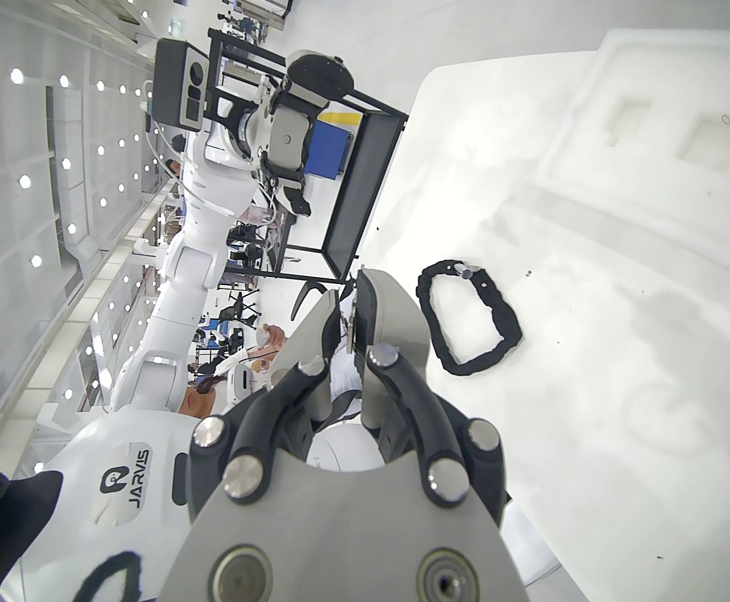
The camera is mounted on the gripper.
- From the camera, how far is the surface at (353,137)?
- about 249 centimetres
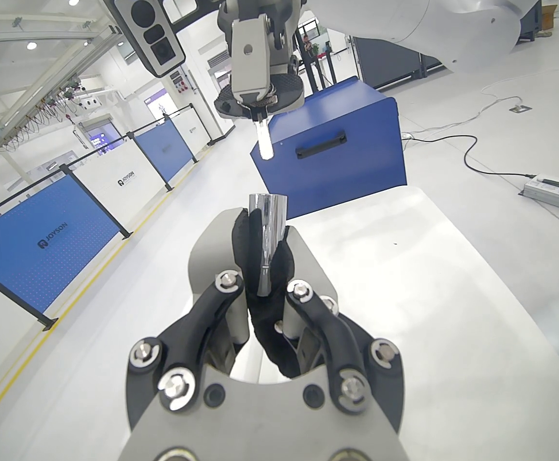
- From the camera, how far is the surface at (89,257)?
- about 293 centimetres
